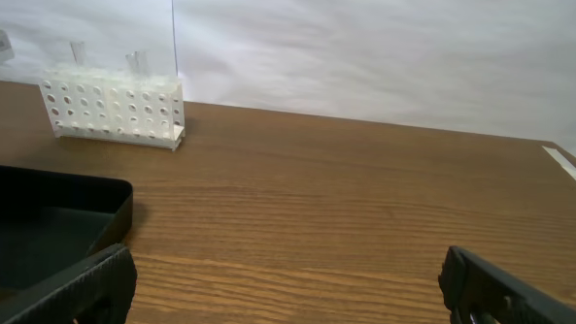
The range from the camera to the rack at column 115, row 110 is 437 mm.
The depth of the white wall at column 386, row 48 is 570 mm.
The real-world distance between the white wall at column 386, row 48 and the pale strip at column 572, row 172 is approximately 396 mm.
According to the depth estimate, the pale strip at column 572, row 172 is 559 mm from the camera.
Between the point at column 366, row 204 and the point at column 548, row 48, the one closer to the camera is the point at column 366, row 204.
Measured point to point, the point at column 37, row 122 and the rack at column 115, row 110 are 162 mm apart.
